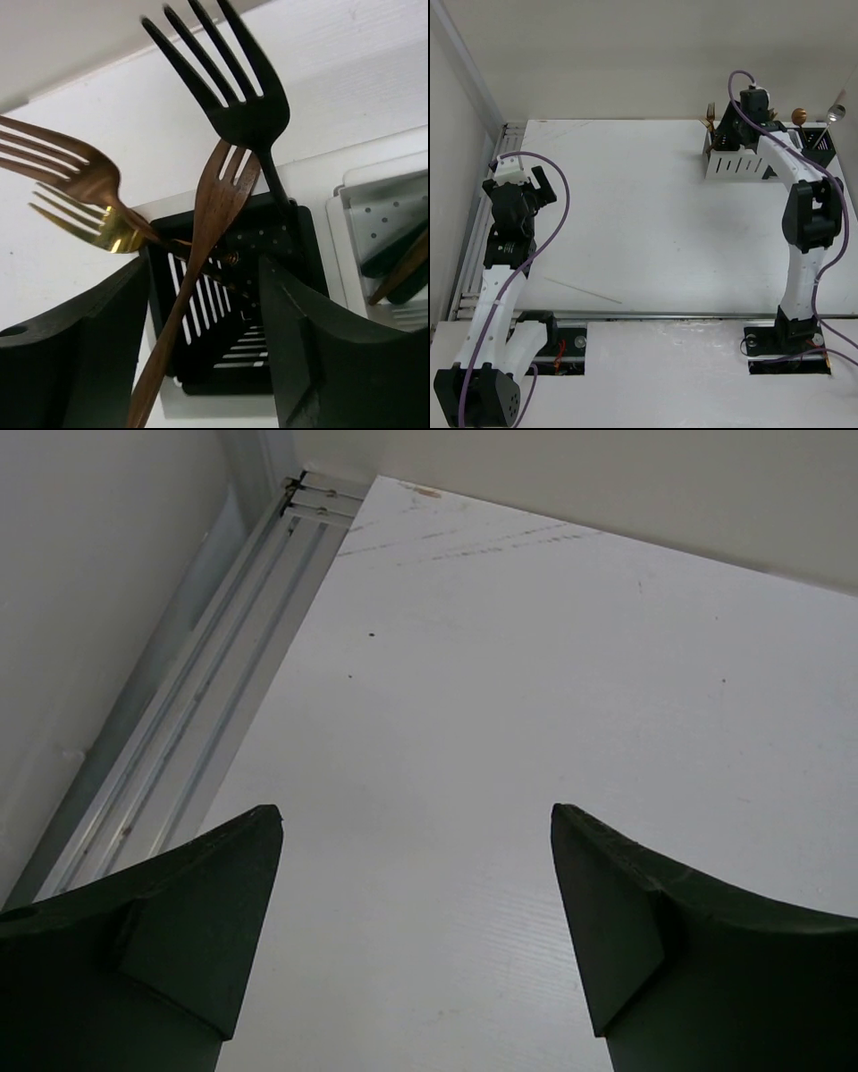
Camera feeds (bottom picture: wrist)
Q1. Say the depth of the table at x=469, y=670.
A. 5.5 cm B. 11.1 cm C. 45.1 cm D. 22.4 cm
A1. C.

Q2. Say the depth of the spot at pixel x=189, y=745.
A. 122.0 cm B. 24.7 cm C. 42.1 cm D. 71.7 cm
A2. C.

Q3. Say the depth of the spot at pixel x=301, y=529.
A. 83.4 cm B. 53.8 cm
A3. B.

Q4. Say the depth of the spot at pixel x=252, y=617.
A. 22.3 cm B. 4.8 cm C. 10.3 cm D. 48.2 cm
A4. D.

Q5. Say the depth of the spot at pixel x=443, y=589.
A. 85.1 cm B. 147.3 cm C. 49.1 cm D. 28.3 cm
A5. C.

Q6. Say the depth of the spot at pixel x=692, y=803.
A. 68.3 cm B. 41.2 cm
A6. B.

